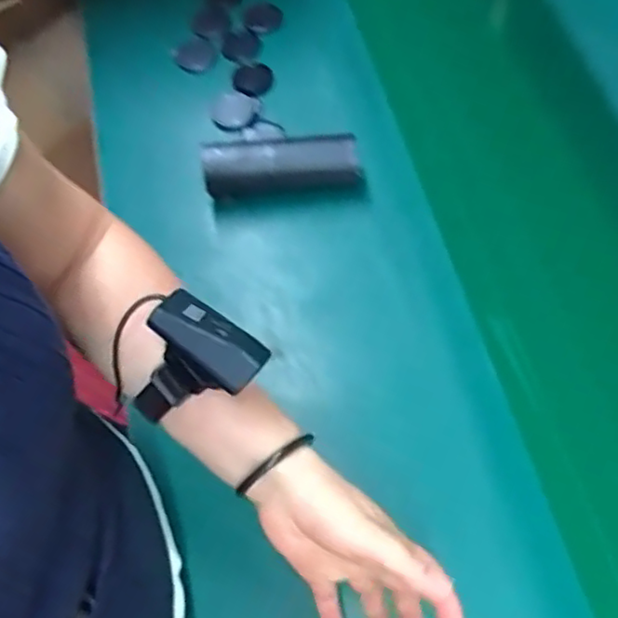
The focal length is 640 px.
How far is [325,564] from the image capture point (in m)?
0.414

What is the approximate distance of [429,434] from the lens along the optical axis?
0.593m

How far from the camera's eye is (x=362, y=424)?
0.604 meters

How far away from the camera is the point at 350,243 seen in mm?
672

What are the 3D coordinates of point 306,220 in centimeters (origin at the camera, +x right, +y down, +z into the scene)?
(-0.3, -9.6, 69.2)

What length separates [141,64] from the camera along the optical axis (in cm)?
82.8

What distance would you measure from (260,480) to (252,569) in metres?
0.196

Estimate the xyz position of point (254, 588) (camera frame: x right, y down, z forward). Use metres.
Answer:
(-0.047, 0.240, 0.550)

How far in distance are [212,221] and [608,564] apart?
1.672 ft

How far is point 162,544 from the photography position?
0.488 m

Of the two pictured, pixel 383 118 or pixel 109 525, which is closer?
pixel 109 525

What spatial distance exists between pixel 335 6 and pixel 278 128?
0.227 m

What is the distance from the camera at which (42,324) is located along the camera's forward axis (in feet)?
0.888

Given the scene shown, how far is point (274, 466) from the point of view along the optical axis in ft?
1.298

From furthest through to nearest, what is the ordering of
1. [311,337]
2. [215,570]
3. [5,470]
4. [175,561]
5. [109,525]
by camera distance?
[311,337] → [215,570] → [175,561] → [109,525] → [5,470]

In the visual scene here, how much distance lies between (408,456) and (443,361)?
95mm

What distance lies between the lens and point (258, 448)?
399 millimetres

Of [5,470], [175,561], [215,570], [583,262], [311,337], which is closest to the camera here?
[5,470]

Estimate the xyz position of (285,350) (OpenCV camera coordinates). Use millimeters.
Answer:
(-23, 40, 625)

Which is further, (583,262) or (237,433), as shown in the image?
(583,262)

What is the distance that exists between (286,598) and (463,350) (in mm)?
274

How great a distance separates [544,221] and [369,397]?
0.346 m
